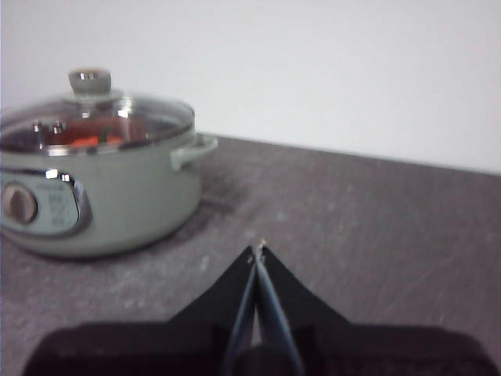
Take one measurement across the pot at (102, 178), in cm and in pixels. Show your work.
Actual size ≈ 21.6 cm
Opposite edges: (108, 72), (108, 254)
Size in the image = 254 − 72 = 182 px
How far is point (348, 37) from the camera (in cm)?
69.3
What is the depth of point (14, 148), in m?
0.337
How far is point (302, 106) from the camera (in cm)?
78.5
